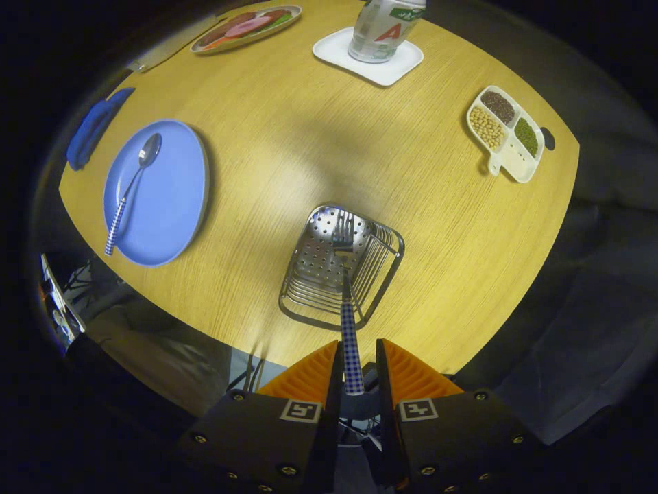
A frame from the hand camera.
Q: Give me the depth of point (403, 366).
A: Its depth is about 9.7 centimetres.
Q: How far from the camera would you say point (498, 226) is?
A: It's 25.6 centimetres away.
Q: How far does the blue plate lie from the point of view of this shot?
A: Maybe 23.3 centimetres.
